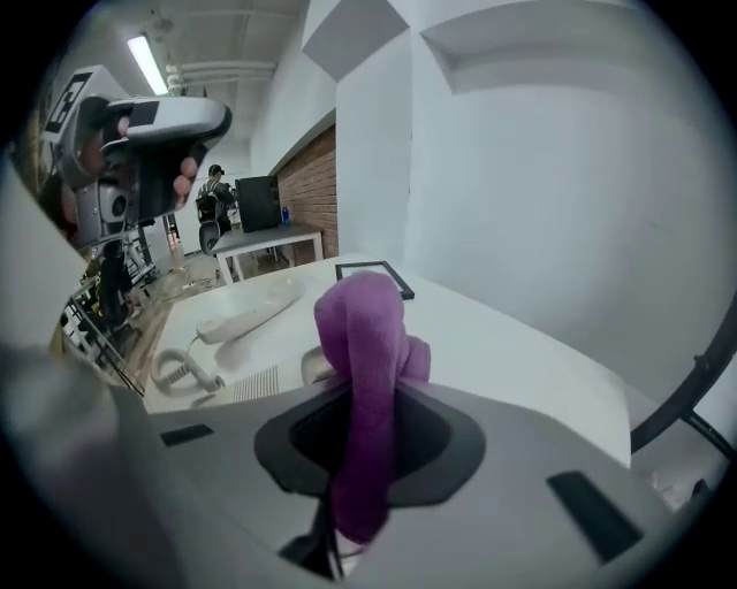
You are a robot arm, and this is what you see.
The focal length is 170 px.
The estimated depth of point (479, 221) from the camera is 0.448 m.
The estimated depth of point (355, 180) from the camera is 0.555 m.
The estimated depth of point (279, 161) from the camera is 1.402 m.
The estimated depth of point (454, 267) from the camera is 0.554 m.
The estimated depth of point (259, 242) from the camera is 1.084 m.
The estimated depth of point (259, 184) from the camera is 1.261 m.
